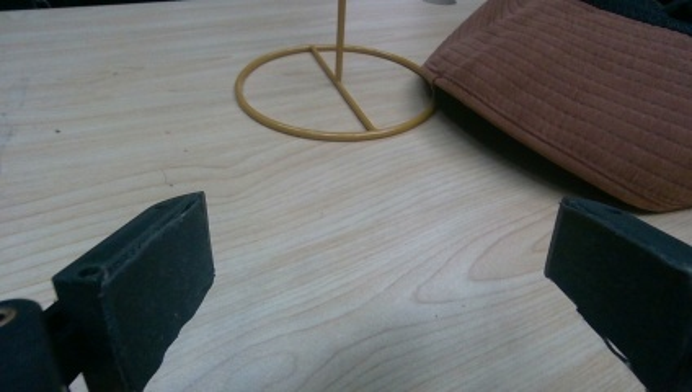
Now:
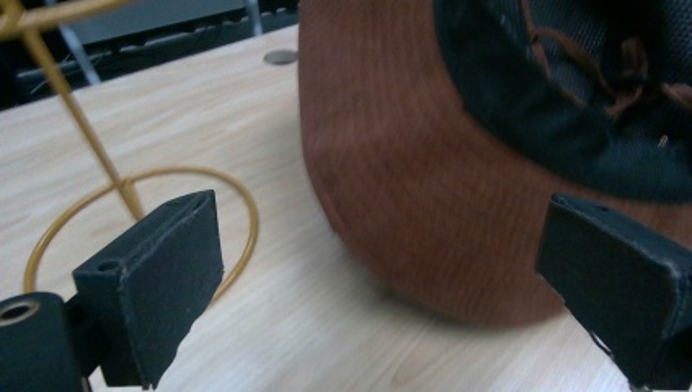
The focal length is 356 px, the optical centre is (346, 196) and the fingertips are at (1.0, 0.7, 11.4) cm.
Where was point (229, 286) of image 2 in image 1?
[412, 128]
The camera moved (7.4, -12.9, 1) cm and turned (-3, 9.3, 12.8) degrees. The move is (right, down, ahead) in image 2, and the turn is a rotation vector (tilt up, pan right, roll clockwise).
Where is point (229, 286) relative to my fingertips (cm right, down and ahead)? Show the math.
Match in image 1: (412, 128)
Lens distortion: small
Without the rotation = (412, 128) rotated by (3, -9.3, -12.8) degrees = (336, 103)
Parallax in y = 103 - 286 = -183 px
Pixels from centre = 103 - 196 = -93 px
Depth = (focal length × move down - pixels from centre × move ahead) / parallax = (356 × (-12.9) - (-93) × 1) / (-183) = (-4592.4 - (-93)) / (-183) = -4499.4 / (-183) = 24.6 cm
Right of the camera = (x - centre x) × depth / focal length = (229 - 346) × 24.6 / 356 = -8.1 cm
Down from the camera = (y - centre y) × depth / focal length = (286 - 196) × 24.6 / 356 = 6.2 cm
From the fingertips = (right, down, depth) - fingertips = (-8.1, 6.2, 24.6) - (1.0, 0.7, 11.4) = (-9.1, 5.5, 13.2) cm
Between the fingers? no
